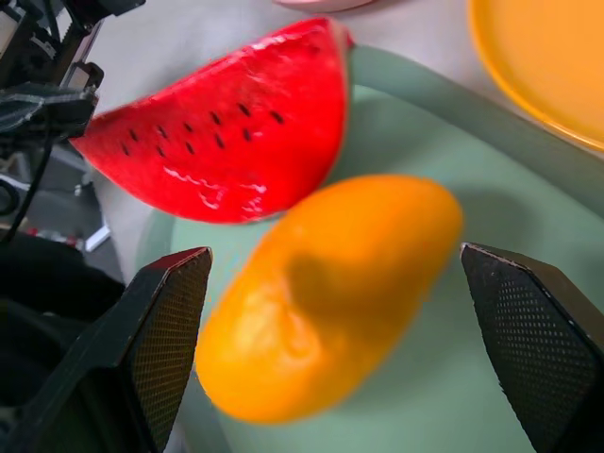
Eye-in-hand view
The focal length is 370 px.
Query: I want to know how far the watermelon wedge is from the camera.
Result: 168 mm
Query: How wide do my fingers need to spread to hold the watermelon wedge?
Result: 75 mm
